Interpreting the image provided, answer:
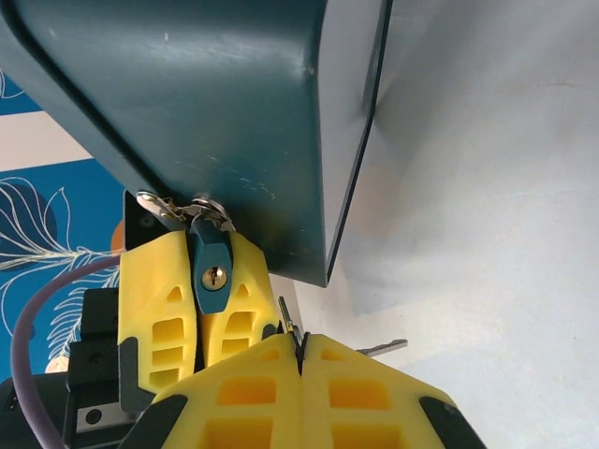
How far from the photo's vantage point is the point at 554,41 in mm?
115

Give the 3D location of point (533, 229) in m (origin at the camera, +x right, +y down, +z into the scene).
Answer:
(0.088, 0.002, 0.135)

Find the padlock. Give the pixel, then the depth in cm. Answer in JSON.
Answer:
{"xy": [212, 271], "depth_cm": 11.9}

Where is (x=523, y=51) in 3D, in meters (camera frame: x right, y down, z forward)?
(0.079, -0.059, 0.126)

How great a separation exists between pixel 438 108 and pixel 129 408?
0.609 ft

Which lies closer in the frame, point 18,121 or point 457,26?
point 457,26

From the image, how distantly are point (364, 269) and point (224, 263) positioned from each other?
0.692ft

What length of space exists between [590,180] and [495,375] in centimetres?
10.4

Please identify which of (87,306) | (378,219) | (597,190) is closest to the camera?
(597,190)

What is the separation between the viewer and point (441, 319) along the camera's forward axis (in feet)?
0.682

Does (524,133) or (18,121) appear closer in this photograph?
(524,133)

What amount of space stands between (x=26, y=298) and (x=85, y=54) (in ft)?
2.482

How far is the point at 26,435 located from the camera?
192mm

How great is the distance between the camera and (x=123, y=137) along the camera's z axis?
98 millimetres

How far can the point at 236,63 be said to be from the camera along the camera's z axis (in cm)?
6.2

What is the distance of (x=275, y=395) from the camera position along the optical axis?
0.066 meters

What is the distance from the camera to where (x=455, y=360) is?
20.2cm

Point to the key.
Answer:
(291, 323)

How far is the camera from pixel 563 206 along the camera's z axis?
0.400 ft
